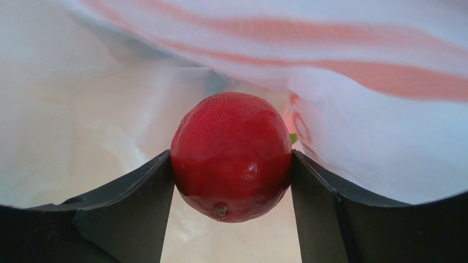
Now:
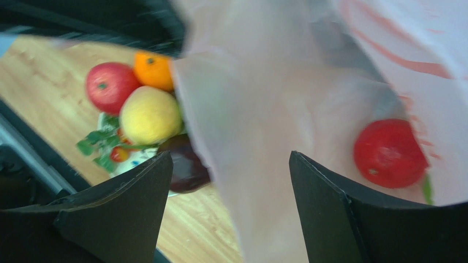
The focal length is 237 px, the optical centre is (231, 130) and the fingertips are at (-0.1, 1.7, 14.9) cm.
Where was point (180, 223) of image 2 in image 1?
out of view
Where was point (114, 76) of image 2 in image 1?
out of view
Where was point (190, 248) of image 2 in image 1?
out of view
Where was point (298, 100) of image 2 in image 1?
[101, 123]
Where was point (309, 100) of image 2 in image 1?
[119, 119]
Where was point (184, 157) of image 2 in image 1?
out of view
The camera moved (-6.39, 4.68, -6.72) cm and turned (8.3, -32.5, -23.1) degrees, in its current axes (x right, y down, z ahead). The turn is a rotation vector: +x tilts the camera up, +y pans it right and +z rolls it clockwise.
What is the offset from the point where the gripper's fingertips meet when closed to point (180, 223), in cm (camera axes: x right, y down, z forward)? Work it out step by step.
Match in image 1: out of view, so can't triangulate
Depth ≈ 33.2 cm
Right of the camera = (x − centre x) × depth ÷ focal length = (180 − 231) × 33.2 ÷ 237 = -7.1 cm
Down from the camera = (y − centre y) × depth ÷ focal length = (223 − 130) × 33.2 ÷ 237 = 13.0 cm
Offset = (right, down, depth) − fingertips = (-7.1, 13.0, 33.2) − (-0.1, 1.7, 14.9) = (-7.0, 11.3, 18.3) cm
Between the fingers? no
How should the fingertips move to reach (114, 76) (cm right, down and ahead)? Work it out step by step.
Match in image 1: out of view, so can't triangulate
Depth ≈ 30.9 cm
Right of the camera ≈ -15.4 cm
Down from the camera ≈ -7.1 cm
Offset = (right, down, depth) − fingertips = (-15.4, -7.1, 30.9) − (-0.1, 1.7, 14.9) = (-15.3, -8.8, 16.0) cm
Between the fingers? no
